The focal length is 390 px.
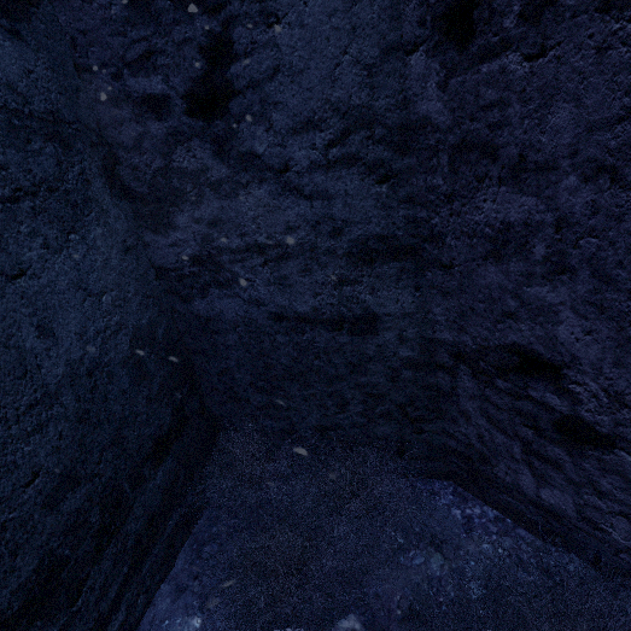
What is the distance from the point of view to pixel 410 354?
2.60 meters

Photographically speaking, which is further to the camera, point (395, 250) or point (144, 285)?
point (144, 285)

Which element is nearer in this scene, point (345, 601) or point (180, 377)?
point (345, 601)

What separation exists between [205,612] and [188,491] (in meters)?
0.83

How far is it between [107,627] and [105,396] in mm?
1280

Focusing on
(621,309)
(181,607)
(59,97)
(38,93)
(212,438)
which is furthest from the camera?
(212,438)

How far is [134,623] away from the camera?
92.8 inches

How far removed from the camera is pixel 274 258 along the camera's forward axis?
2.51 metres

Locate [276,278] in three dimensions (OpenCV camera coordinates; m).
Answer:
(-0.27, -0.26, 2.58)

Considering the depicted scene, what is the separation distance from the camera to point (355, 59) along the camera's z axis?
75.0 inches

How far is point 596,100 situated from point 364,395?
2.06 metres

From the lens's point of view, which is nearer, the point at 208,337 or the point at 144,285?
the point at 144,285

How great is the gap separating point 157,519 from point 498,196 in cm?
283

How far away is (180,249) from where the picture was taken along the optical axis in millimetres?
2651

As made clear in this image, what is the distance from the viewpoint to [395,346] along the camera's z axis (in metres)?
2.60

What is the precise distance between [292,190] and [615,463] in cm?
213

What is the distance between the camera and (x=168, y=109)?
222cm

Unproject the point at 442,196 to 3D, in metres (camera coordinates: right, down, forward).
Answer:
(0.65, -0.62, 2.01)

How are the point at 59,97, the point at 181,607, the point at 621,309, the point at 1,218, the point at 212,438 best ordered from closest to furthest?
1. the point at 621,309
2. the point at 1,218
3. the point at 59,97
4. the point at 181,607
5. the point at 212,438

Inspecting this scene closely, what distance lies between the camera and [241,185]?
2.34m

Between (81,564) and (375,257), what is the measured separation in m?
2.35

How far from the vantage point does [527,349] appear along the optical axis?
79.3 inches

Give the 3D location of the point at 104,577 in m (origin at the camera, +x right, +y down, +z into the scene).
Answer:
(-1.20, 1.48, 2.17)
